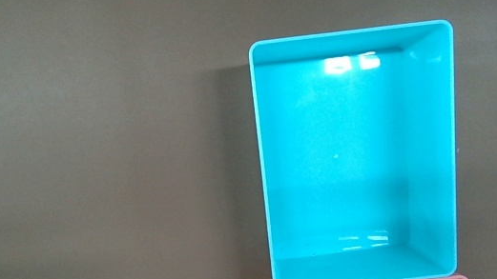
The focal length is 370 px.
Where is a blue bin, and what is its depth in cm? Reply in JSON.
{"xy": [355, 105], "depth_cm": 54.0}
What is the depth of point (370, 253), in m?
0.556
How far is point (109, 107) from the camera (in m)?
0.532
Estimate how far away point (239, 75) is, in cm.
52.9
